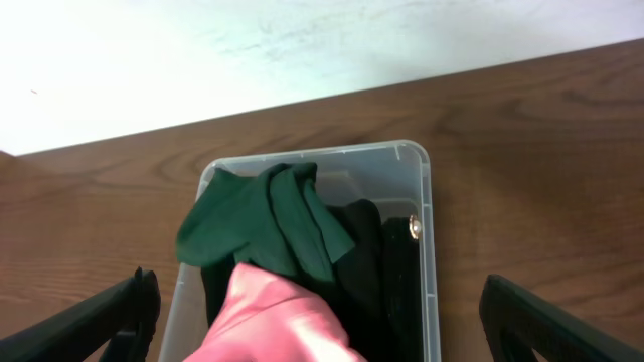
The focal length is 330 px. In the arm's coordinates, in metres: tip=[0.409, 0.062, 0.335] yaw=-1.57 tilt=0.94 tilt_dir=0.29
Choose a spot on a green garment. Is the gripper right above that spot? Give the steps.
Green garment: at (260, 219)
Going straight down, the gripper lands at: (413, 327)
Error right in the image ≈ -0.129 m
Error up in the image ≈ 0.096 m
Image right, in the arm's axes = (cos(yaw), sin(yaw)) = (cos(-1.57), sin(-1.57)) = (0.001, -1.000)
Image up, in the arm's axes = (-sin(yaw), cos(yaw)) = (1.000, 0.001)
Move = error right × image right + error up × image up = -0.129 × (0.001, -1.000) + 0.096 × (1.000, 0.001) = (0.096, 0.129) m
Goal = tip + move = (0.409, 0.062) + (0.096, 0.129) = (0.505, 0.191) m
Length of the move = √(0.096² + 0.129²) = 0.161 m
Lined up (within 0.02 m)? 0.161 ≥ 0.02, so no
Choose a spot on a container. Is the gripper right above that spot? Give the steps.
Container: at (374, 171)
Going straight down, the gripper lands at: (413, 327)
Error right in the image ≈ -0.030 m
Error up in the image ≈ 0.179 m
Image right, in the arm's axes = (cos(yaw), sin(yaw)) = (cos(-1.57), sin(-1.57)) = (0.001, -1.000)
Image up, in the arm's axes = (-sin(yaw), cos(yaw)) = (1.000, 0.001)
Move = error right × image right + error up × image up = -0.030 × (0.001, -1.000) + 0.179 × (1.000, 0.001) = (0.179, 0.030) m
Goal = tip + move = (0.409, 0.062) + (0.179, 0.030) = (0.588, 0.092) m
Length of the move = √(0.179² + 0.030²) = 0.181 m
Lined up (within 0.02 m)? 0.181 ≥ 0.02, so no
